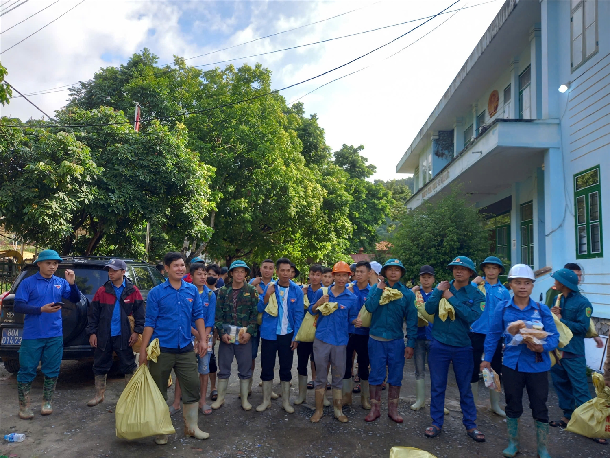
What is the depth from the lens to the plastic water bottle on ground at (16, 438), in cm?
436.7
